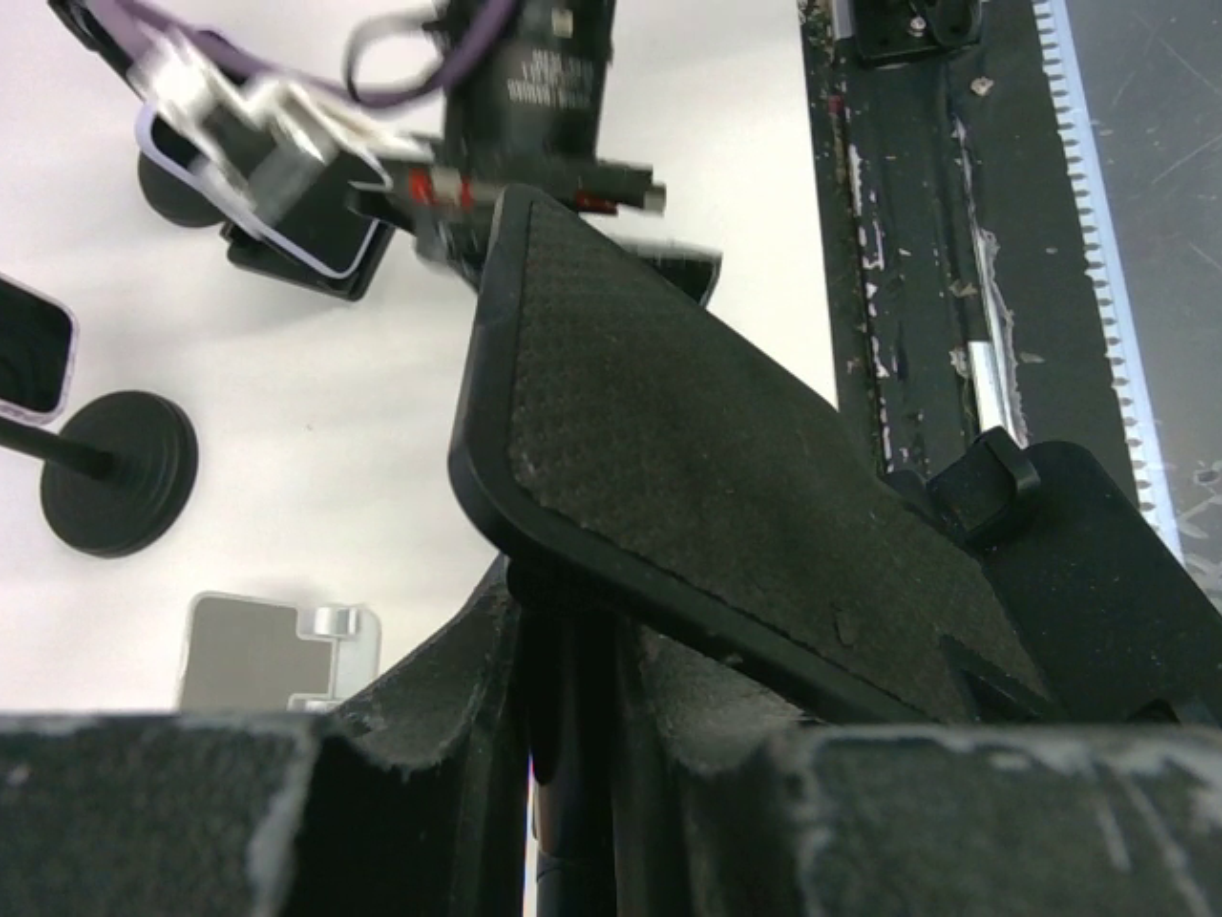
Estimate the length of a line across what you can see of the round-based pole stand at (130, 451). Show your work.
Real span ~ 10.8 cm
Edges: (86, 551), (155, 396)
Apparent span = sqrt((155 - 86)**2 + (551 - 396)**2) = 170 px
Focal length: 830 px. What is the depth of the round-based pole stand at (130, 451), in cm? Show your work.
Distance from the camera = focal length * real span / apparent span = 830 * 10.8 / 170 = 52.7 cm
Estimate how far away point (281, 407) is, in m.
0.53
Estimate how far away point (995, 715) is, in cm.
9.6
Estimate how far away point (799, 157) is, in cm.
49.3
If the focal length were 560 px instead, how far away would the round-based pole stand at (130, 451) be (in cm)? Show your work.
Distance from the camera = focal length * real span / apparent span = 560 * 10.8 / 170 = 35.6 cm
